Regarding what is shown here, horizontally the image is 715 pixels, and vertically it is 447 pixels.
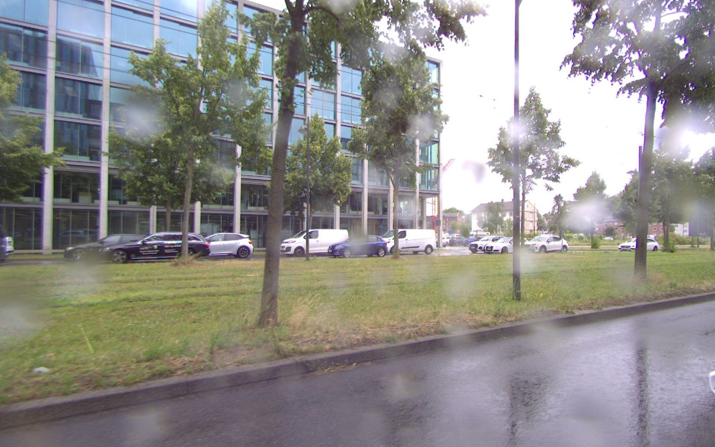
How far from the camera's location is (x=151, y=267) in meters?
13.1

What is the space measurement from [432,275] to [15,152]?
77.5 ft

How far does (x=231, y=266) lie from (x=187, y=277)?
3.58 metres

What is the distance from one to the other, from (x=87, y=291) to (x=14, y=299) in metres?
1.19

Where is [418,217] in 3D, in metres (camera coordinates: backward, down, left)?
(-52.29, -0.81, -8.41)

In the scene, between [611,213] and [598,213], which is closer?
[598,213]

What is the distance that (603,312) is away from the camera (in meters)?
6.51

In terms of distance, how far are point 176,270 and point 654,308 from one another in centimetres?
1196

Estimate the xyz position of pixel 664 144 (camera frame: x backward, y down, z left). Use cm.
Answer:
(-3443, -695, -2812)

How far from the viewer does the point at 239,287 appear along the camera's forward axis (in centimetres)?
850

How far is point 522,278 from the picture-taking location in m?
10.6

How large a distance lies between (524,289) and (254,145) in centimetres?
1225

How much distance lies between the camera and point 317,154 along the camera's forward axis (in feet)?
93.5

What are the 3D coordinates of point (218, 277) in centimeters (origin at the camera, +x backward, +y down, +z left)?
(-1006, 137, 368)

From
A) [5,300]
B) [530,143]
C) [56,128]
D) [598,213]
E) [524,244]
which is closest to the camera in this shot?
[5,300]

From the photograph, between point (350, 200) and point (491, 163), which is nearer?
point (491, 163)

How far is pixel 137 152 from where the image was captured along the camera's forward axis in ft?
81.4

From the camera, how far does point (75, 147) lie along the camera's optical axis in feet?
105

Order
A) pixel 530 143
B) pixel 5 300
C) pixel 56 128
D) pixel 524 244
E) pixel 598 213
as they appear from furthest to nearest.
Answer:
pixel 598 213
pixel 56 128
pixel 524 244
pixel 530 143
pixel 5 300

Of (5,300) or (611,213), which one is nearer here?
(5,300)

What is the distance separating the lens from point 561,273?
488 inches

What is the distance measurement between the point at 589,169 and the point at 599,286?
163 ft

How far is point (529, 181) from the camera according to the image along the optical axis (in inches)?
958
